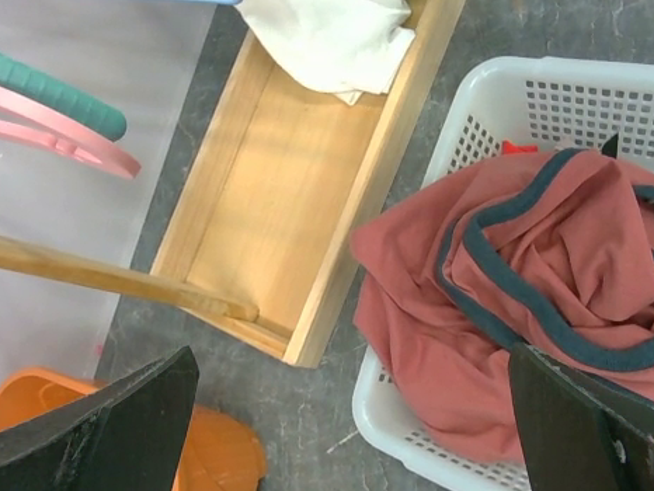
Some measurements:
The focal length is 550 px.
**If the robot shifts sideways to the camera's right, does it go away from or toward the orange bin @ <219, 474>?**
Away from.

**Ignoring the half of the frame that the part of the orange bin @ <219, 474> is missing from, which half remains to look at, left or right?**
Left.

